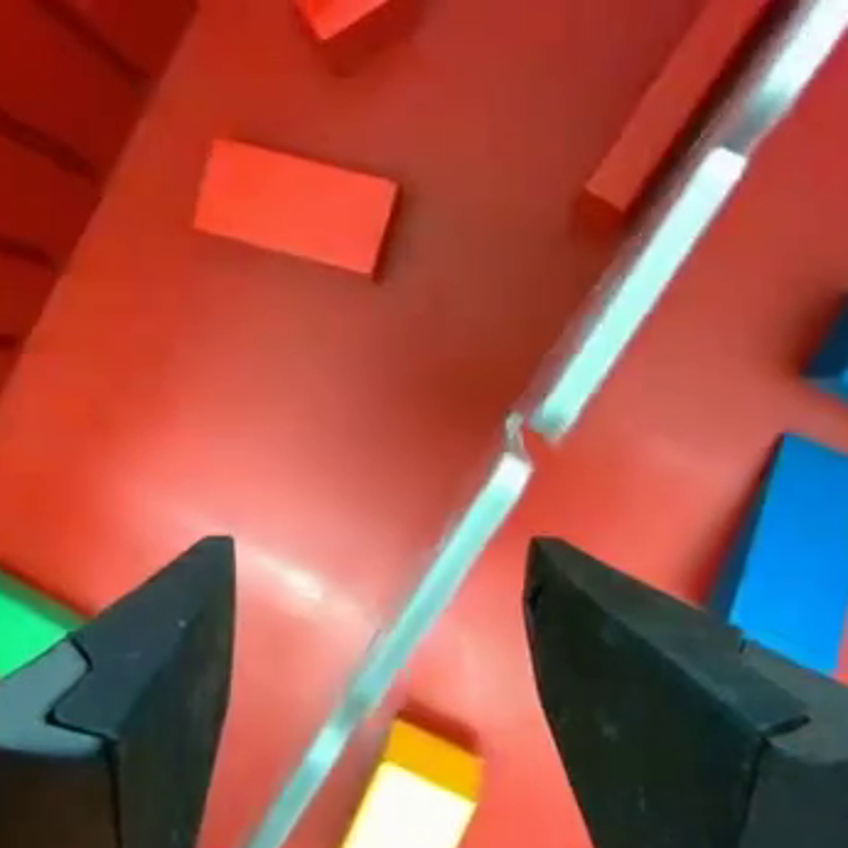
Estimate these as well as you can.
To close the gap between the blue block seen at (800,546) and the red block seen at (296,202) by moving only the blue block seen at (800,546), which way should the arm slide it in the image, right or left?
left
If objects in the photo were listed from top to bottom, which of the blue block seen at (800,546) or the red block seen at (296,202) would come earlier?
the red block
If the arm swaps the places of the red block seen at (296,202) and the blue block seen at (800,546), which way does the red block seen at (296,202) travel in the image, right or left?
right
With y measured upward from the image's bottom edge, which of the blue block seen at (800,546) or the red block seen at (296,202) comes first when sorting by y ascending?
the blue block
